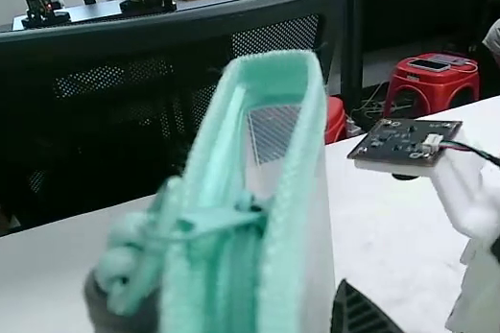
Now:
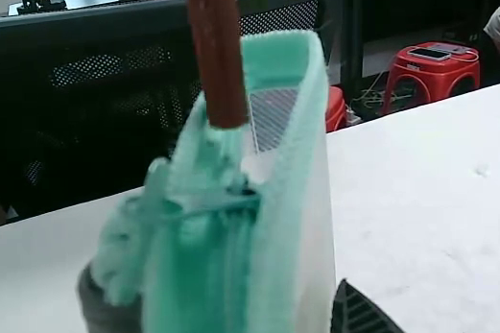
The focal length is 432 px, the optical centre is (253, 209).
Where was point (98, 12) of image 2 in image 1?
[103, 26]
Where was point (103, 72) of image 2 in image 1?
[103, 83]
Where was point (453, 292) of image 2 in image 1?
[452, 301]
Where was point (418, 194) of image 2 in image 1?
[418, 204]
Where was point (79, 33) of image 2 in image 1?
[84, 46]
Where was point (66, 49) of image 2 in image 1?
[72, 62]
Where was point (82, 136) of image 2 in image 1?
[85, 147]
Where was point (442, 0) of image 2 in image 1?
[442, 12]
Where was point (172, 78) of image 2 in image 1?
[175, 89]
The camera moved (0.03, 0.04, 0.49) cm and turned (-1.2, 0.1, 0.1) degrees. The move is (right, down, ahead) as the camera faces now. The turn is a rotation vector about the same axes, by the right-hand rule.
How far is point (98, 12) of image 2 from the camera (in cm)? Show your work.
In image 1: (103, 26)
Lens distortion: small
Corrected for the turn = (103, 26) rotated by (1.2, -0.1, -0.1) degrees = (100, 15)
Parallax in y = 15 - 12 = 3 px, too small to triangulate
Estimated depth ≈ 38.0 cm
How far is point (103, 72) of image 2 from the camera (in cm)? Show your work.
In image 1: (103, 83)
Lens distortion: small
Corrected for the turn = (103, 83) rotated by (1.2, -0.1, -0.1) degrees = (101, 73)
Parallax in x = 101 - 103 = -2 px, too small to triangulate
Estimated depth ≈ 43.8 cm
